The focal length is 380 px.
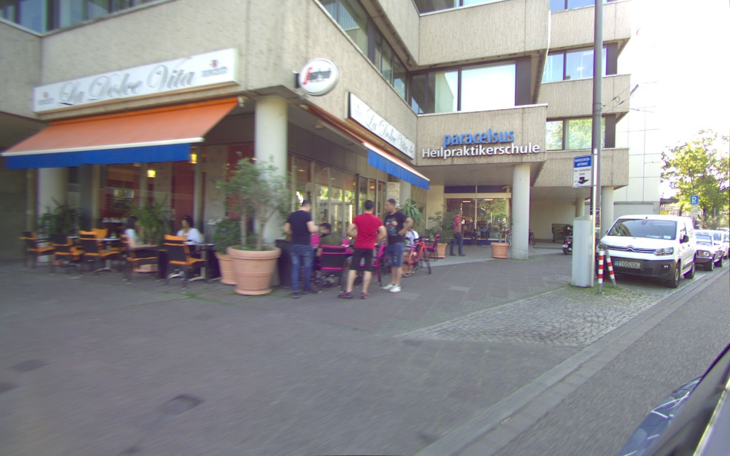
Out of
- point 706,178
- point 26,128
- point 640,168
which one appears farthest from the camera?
point 706,178

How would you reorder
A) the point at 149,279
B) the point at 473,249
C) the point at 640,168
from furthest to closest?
the point at 640,168 > the point at 473,249 > the point at 149,279

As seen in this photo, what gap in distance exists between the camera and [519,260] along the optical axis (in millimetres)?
13320

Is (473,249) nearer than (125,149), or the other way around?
(125,149)

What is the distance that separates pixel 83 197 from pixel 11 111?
2745 millimetres

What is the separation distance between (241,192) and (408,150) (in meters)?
8.27

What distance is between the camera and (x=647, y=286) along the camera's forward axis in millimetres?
9021

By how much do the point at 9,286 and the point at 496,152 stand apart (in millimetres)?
13996

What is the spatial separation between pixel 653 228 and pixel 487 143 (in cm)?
582

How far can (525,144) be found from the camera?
13751mm

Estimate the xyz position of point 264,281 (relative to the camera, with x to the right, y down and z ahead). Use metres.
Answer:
(-1.67, 0.96, 6.58)

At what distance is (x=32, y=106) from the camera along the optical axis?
9.01 meters

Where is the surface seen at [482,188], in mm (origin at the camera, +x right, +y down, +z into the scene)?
(7211, -1996, 22216)

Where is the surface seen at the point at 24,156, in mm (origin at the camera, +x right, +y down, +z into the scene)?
(-7288, -1396, 8196)

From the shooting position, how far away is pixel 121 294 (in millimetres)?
6081

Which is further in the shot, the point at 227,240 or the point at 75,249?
the point at 75,249

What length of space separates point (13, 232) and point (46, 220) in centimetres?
302

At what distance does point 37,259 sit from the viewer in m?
10.1

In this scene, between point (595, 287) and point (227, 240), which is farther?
point (595, 287)

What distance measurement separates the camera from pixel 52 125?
9.26m

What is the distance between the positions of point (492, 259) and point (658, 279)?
466 centimetres

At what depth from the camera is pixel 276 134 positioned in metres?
7.28

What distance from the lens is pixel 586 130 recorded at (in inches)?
864
